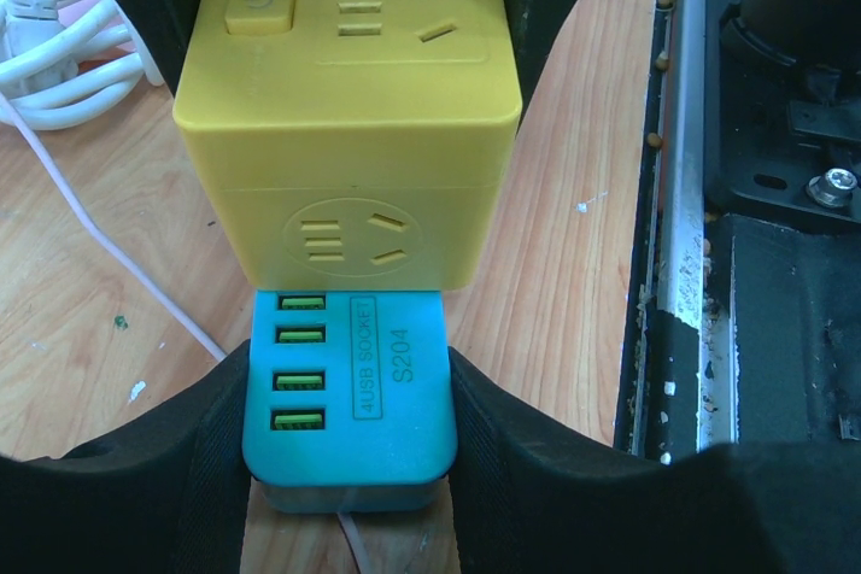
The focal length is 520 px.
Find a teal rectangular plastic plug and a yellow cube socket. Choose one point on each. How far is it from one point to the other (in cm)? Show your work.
Teal rectangular plastic plug: at (351, 422), depth ≈ 11.6 cm
Yellow cube socket: at (347, 109), depth ≈ 8.5 cm
Gap in the image plane ≈ 5.9 cm
Depth gap = 11.6 - 8.5 = 3.1 cm
Straight-line distance = √(gap in the image plane² + depth gap²) = √(5.9² + 3.1²) = 6.7 cm
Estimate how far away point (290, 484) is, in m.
0.110
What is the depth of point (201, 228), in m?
0.188
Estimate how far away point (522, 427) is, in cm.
8.6
